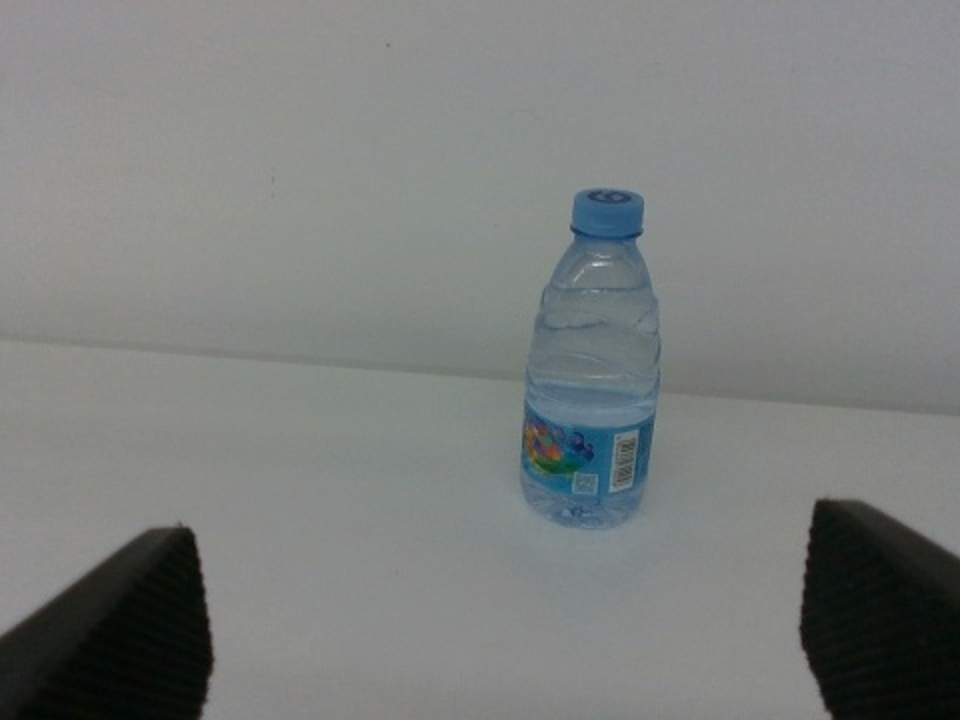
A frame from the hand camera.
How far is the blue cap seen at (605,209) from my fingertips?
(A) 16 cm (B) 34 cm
B
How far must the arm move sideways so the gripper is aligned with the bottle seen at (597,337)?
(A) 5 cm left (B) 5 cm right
B
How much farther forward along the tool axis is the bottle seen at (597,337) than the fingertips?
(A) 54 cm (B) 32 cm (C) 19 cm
B
